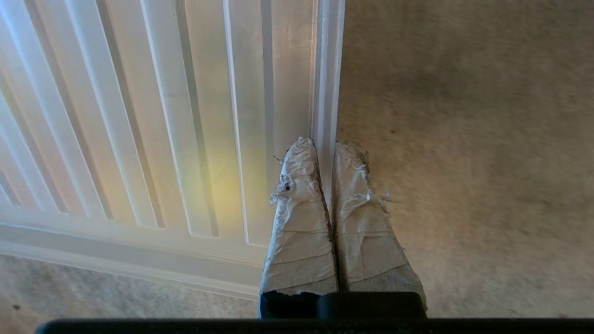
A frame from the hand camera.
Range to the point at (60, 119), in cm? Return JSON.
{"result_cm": 21.5}
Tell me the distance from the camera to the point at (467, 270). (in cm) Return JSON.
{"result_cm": 24.1}
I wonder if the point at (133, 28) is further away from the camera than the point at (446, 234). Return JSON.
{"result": false}
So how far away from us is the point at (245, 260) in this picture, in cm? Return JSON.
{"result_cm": 23.9}
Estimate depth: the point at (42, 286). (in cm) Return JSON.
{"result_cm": 44.1}
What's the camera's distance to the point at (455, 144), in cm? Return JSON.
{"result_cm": 20.3}
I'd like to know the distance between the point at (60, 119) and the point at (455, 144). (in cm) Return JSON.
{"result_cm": 28.1}
